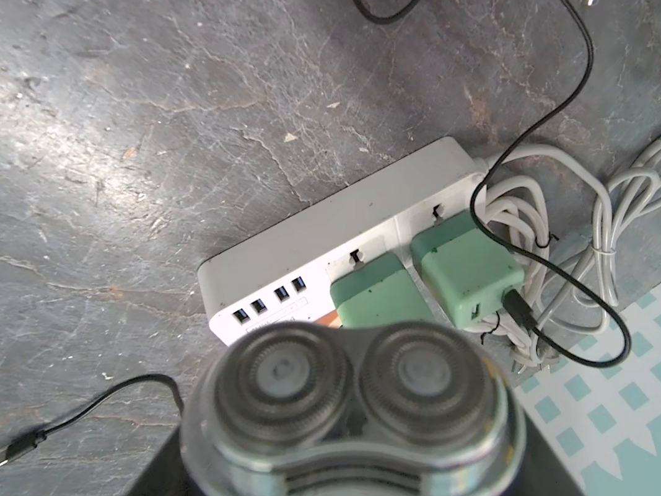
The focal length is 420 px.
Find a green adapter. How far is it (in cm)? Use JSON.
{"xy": [468, 270], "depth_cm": 20.6}
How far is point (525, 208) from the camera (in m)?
0.303
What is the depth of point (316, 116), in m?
0.190
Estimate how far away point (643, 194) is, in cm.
37.7
